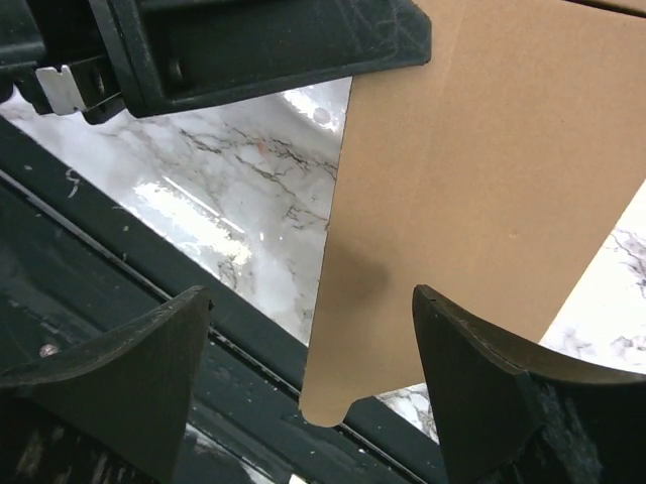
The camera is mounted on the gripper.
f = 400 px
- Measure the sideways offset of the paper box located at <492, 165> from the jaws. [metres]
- 0.066 m to the right, approximately.
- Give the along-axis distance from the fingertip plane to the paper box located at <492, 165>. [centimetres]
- Something like 3.1 cm.
